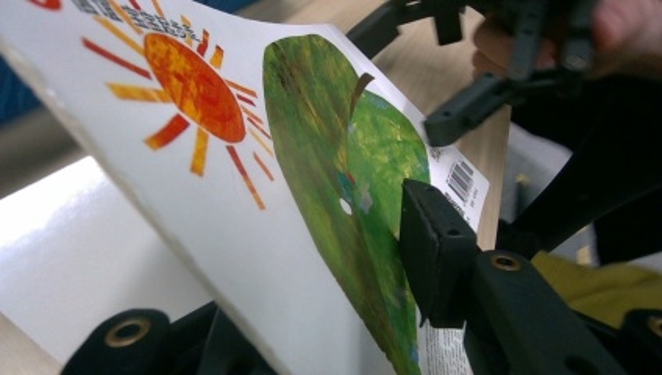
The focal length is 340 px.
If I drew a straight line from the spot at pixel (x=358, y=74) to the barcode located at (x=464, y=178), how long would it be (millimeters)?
90 mm

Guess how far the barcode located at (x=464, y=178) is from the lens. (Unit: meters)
0.202 m

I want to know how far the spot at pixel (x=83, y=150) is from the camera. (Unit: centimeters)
12.8 cm

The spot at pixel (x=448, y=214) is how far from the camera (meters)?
0.081 m

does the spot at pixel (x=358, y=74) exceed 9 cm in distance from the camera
yes

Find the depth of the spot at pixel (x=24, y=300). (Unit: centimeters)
9.8 cm

